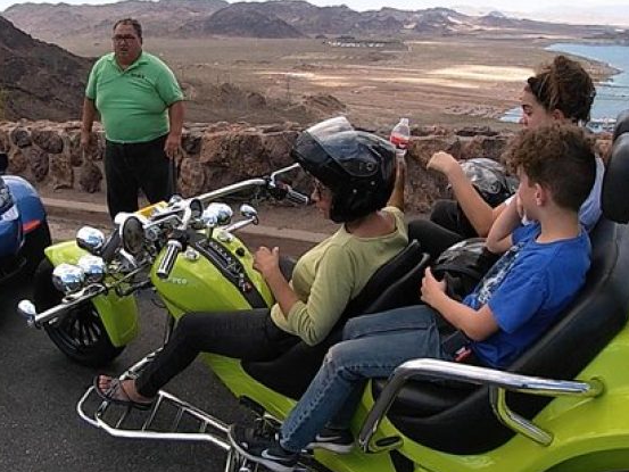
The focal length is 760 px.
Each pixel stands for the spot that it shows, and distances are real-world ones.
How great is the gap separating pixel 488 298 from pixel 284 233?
11.6 ft

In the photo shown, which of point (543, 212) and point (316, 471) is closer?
point (543, 212)

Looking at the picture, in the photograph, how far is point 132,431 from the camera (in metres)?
3.05

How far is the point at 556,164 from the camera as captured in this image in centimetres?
211

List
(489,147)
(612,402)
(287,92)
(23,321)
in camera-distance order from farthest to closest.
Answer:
1. (287,92)
2. (489,147)
3. (23,321)
4. (612,402)

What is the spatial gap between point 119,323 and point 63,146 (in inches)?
174

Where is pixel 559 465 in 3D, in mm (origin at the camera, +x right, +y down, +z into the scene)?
(682, 643, 2154)

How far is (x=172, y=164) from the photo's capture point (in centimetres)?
537

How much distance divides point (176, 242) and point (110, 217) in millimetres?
3703

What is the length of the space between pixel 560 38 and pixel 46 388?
178 feet

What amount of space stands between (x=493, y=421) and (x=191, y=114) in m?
21.0

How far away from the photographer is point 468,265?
2.61 meters

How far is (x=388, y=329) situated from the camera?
2.48 metres

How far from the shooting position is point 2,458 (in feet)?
10.4

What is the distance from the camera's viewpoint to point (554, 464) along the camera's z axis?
212 centimetres

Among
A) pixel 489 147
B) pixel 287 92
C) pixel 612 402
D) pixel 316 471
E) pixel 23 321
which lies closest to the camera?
pixel 612 402

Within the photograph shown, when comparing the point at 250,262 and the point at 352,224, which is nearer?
the point at 352,224

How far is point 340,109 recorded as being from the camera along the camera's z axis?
73.0 ft

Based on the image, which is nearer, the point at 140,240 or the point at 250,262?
the point at 140,240

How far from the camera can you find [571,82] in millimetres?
2849

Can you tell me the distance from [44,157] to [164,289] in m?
5.18

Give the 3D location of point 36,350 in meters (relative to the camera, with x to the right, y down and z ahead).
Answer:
(-1.55, 0.64, 4.13)

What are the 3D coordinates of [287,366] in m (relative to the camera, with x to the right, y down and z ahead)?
(-0.10, 0.48, 2.75)
